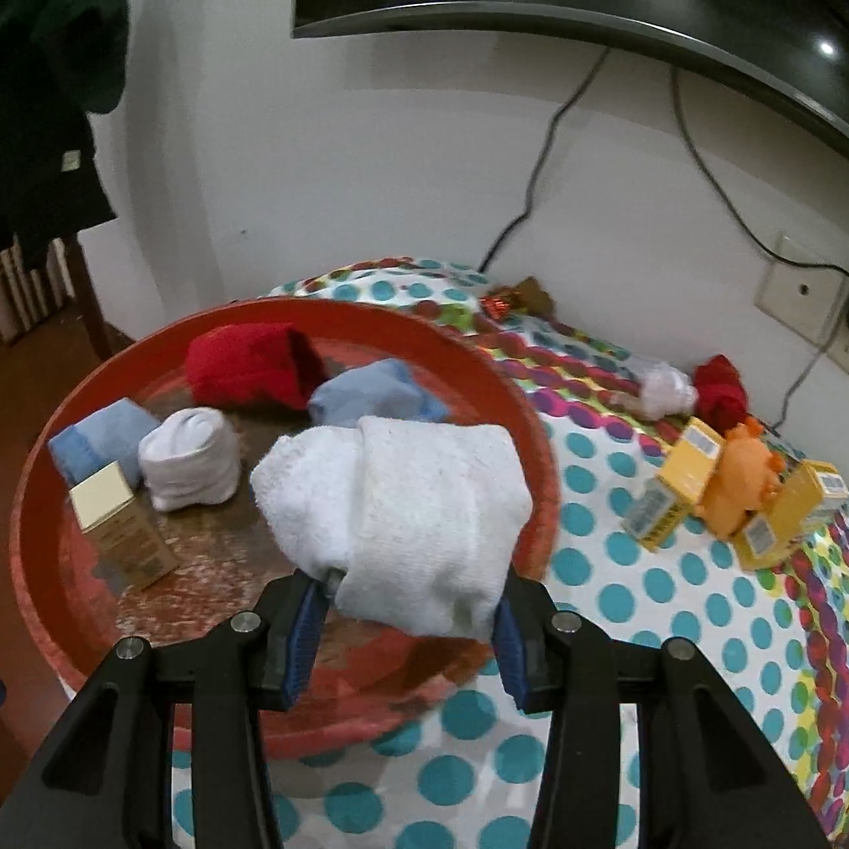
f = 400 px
1. teleop here, will the rolled white sock at <405, 515> fit between the pads at 8 cm open?
yes
2. Out of the dotted tablecloth at <613, 600> and the rolled white sock at <405, 515>, which one is the farther away?
dotted tablecloth
